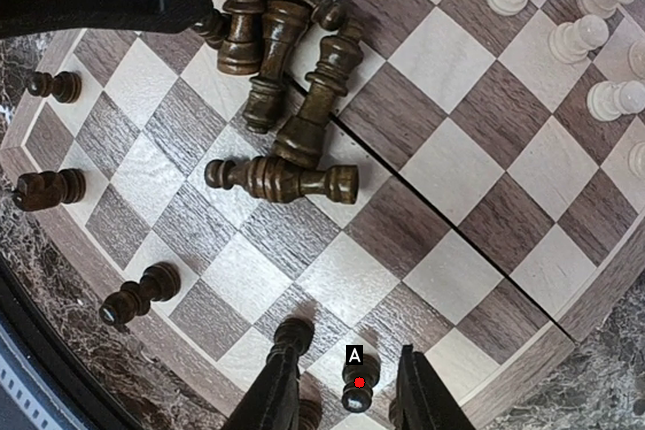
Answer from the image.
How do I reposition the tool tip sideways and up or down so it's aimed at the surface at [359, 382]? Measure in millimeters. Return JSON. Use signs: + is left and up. {"left_mm": -5, "up_mm": -44}
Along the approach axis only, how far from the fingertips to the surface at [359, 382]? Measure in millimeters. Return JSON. {"value_mm": 26}
